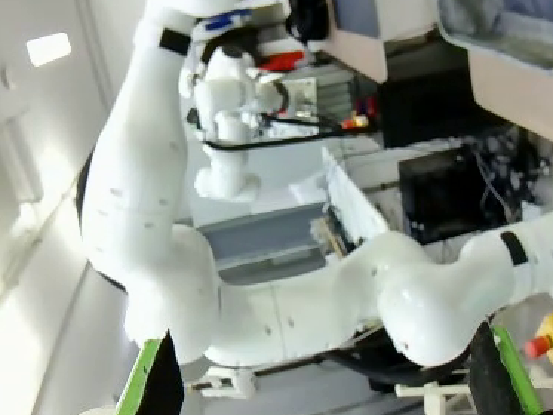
I want to know how far the point at x=232, y=347 is from the camera. Roughly is fine. Use a full sentence.
The point at x=232, y=347 lies at roughly 68 cm from the camera.
I want to know how far the point at x=12, y=329 is from the camera. Roughly is fine. Use a full sentence.
The point at x=12, y=329 lies at roughly 239 cm from the camera.
I want to know how far the point at x=263, y=20 is from the camera. Roughly is fine. Use a full sentence.
The point at x=263, y=20 lies at roughly 556 cm from the camera.
